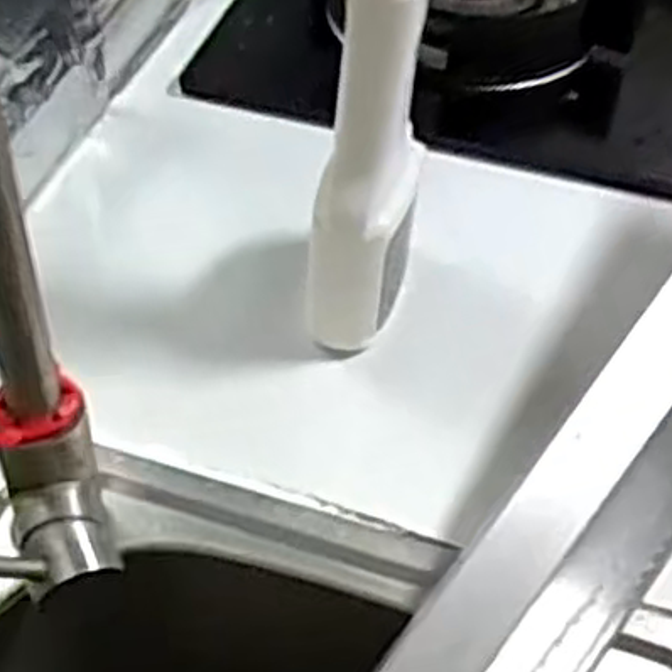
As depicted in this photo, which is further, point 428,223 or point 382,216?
point 428,223

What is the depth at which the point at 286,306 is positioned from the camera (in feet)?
2.13

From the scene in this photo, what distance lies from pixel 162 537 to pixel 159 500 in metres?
0.02

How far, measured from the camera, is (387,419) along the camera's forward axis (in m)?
0.62

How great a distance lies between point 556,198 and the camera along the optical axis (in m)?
0.74

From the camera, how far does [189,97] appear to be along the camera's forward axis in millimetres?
779

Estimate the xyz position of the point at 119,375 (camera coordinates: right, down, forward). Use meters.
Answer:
(-0.118, 0.022, 0.595)

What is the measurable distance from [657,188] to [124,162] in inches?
13.96

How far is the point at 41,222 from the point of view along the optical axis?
68.6 centimetres

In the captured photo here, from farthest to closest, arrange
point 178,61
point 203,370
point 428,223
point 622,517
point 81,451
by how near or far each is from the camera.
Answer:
point 178,61, point 428,223, point 203,370, point 622,517, point 81,451

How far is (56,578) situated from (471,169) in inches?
16.30

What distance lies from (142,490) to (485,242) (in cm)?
27.5

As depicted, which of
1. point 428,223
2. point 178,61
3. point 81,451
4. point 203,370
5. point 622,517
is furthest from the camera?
point 178,61

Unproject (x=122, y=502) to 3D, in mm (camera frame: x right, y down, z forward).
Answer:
(-108, 84, 548)

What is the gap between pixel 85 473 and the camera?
19.35 inches

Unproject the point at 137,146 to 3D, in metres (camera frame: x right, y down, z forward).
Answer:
(-0.134, -0.127, 0.748)

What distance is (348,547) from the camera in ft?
1.76

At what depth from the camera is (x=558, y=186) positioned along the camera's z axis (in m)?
0.75

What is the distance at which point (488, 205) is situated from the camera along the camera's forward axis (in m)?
0.72

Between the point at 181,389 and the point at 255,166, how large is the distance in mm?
216

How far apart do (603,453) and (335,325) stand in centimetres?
16.2

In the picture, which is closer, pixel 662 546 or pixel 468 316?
pixel 662 546

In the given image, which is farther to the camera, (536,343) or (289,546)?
(536,343)
